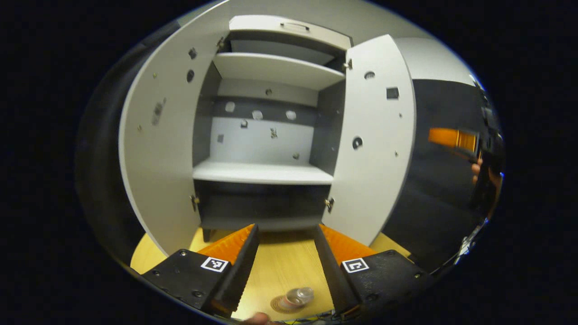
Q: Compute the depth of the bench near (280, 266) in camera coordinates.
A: 350 millimeters.
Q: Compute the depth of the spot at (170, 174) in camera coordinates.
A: 215 millimeters.
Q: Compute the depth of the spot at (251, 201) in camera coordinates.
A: 549 millimeters.
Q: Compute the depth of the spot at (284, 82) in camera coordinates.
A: 584 millimeters.
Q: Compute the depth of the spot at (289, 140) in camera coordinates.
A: 678 millimeters.
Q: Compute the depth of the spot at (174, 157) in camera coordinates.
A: 230 millimeters.
